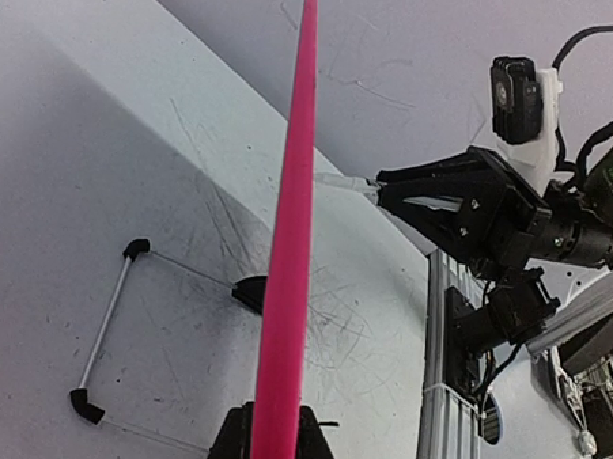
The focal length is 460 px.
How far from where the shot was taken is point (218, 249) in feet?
1.41

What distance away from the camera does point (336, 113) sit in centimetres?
69.4

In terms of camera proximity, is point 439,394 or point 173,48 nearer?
point 439,394

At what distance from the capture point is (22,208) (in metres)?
0.30

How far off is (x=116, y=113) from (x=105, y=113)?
0.01 meters

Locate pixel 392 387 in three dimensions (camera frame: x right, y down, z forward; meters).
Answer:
(0.097, 0.178, 0.495)

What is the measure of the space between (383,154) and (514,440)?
0.48 m

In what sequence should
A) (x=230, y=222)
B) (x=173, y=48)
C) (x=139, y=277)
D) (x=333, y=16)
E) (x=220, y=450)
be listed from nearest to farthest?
1. (x=220, y=450)
2. (x=139, y=277)
3. (x=230, y=222)
4. (x=173, y=48)
5. (x=333, y=16)

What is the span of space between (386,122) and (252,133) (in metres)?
0.22

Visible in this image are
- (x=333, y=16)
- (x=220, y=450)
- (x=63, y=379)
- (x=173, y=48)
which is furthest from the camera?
(x=333, y=16)

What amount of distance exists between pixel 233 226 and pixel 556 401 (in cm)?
73.7

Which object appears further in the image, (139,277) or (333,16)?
(333,16)

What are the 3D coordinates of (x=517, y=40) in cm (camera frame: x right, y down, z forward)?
(30.6, -26.2, 57.6)

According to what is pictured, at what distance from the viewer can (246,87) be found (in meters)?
0.66

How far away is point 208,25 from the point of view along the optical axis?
0.66 meters

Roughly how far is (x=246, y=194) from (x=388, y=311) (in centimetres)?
23.2

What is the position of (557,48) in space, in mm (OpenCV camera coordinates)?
(368, -251, 566)

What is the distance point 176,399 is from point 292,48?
0.53 m

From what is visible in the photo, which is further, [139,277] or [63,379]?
[139,277]

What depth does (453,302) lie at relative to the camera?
673 mm

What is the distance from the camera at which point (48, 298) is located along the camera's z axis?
282 millimetres

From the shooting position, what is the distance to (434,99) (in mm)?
651

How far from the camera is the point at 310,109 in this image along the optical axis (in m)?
0.12
